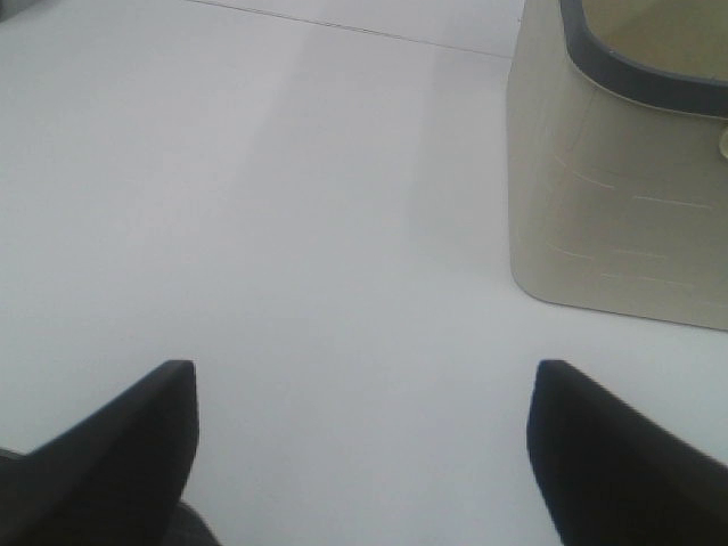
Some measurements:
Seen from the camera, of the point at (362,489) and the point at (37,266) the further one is the point at (37,266).
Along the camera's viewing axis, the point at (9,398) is 37.7 centimeters out.
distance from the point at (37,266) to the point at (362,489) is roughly 29.9 centimeters
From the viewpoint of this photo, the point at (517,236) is 45.7 centimeters away.
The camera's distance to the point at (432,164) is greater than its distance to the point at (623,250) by 16.2 centimeters.
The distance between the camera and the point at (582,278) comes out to 42.5 centimeters.
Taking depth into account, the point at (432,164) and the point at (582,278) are 19.5 centimeters apart.
